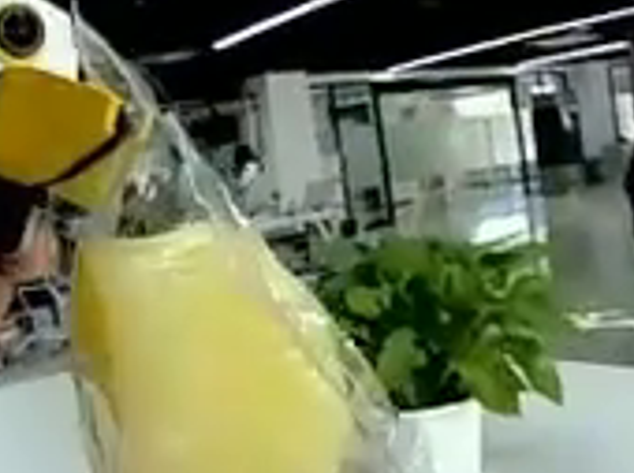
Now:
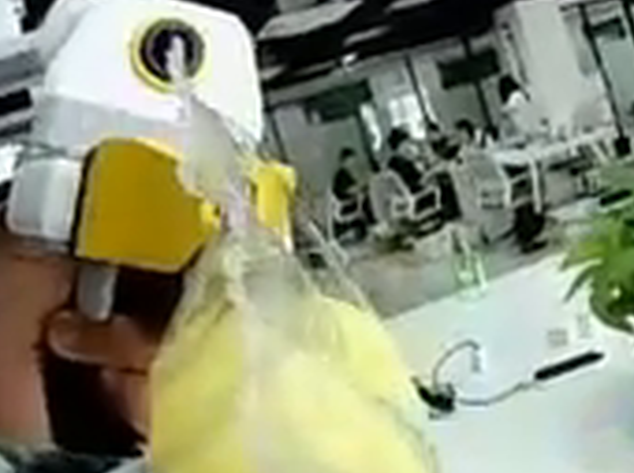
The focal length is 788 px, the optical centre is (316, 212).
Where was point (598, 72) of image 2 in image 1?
[336, 154]
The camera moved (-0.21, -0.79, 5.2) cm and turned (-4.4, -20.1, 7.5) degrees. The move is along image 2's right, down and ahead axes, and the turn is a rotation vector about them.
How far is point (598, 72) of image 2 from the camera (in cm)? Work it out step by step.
Same point in image 1: (336, 154)
Lens distortion: too large to triangulate
Estimated depth ≈ 557.4 cm
